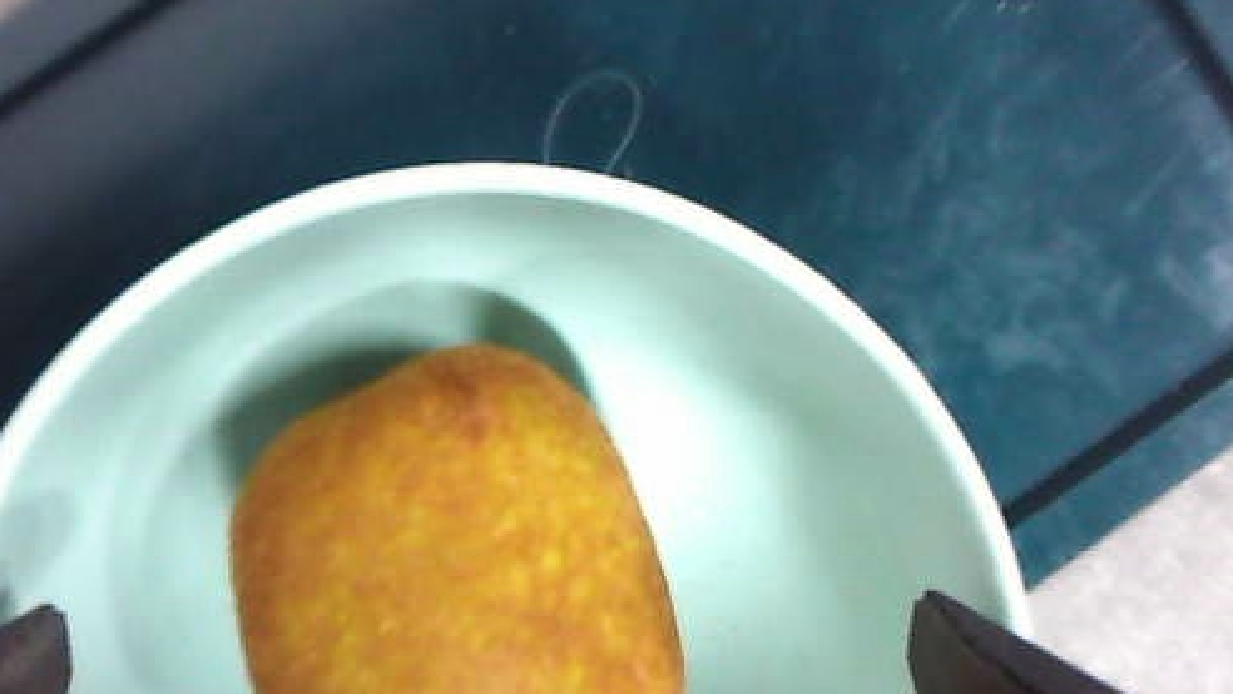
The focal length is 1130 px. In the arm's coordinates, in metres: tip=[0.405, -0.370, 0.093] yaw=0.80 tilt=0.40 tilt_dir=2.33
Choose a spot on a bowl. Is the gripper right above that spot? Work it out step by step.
Bowl: pixel (813, 492)
Where the gripper would land: (501, 603)
Error right in the image: about 0.046 m
Error up in the image: about 0.010 m
Image right, in the arm's axes = (cos(yaw), sin(yaw)) = (cos(0.80), sin(0.80)) = (0.697, 0.717)
Image up, in the arm's axes = (-sin(yaw), cos(yaw)) = (-0.717, 0.697)
Move = error right * image right + error up * image up = 0.046 * (0.697, 0.717) + 0.010 * (-0.717, 0.697) = (0.025, 0.040) m
Target = tip + move = (0.405, -0.370) + (0.025, 0.040) = (0.430, -0.330) m
Distance to move = sqrt(0.025^2 + 0.040^2) = 0.047 m
Lined up (within 0.02 m)? 0.047 >= 0.02, so no
